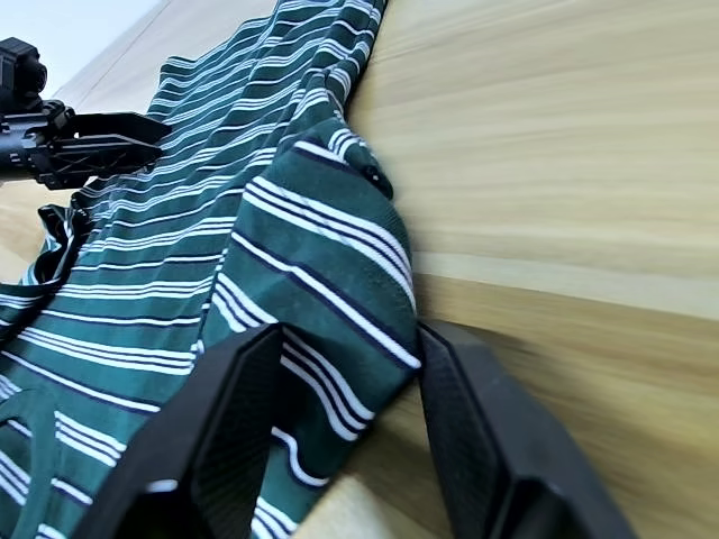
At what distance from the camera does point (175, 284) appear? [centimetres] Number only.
16.8

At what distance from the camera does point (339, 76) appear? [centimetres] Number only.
16.7

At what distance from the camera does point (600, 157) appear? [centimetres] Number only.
10.0

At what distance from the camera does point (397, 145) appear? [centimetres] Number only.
14.9

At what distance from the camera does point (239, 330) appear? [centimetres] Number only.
11.1

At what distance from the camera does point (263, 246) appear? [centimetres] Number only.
11.6

